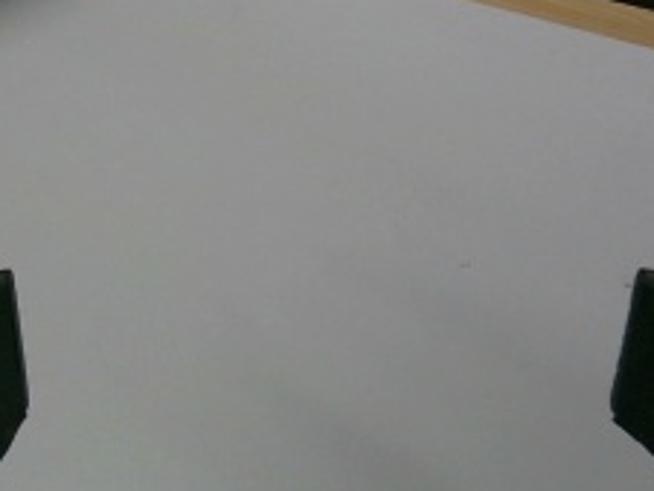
> Looking at this photo, what's the depth of the spot at (536, 193)?
A) 200 mm
B) 301 mm
B) 301 mm
> Which is closer: the spot at (629, 123), the spot at (193, 472)?
A) the spot at (193, 472)
B) the spot at (629, 123)
A) the spot at (193, 472)
> How far back from the lens is the spot at (501, 85)?
A) 163 mm
B) 244 mm
C) 366 mm
D) 547 mm
C) 366 mm
> Need depth of the spot at (550, 10) from the camera.
A) 461 mm
B) 1037 mm
C) 691 mm
D) 308 mm
A) 461 mm
> the depth at the spot at (364, 219)?
A) 750 mm
B) 288 mm
C) 465 mm
B) 288 mm
> Please compute the straight-line distance between the spot at (364, 219) and the spot at (492, 181).
A) 180 mm
B) 66 mm
C) 109 mm
D) 40 mm
B) 66 mm
> Depth to the spot at (492, 181), please.
A) 894 mm
B) 307 mm
C) 180 mm
D) 524 mm
B) 307 mm
> The spot at (193, 472) is how far from the spot at (629, 123)?
A) 528 mm
B) 1007 mm
C) 277 mm
C) 277 mm
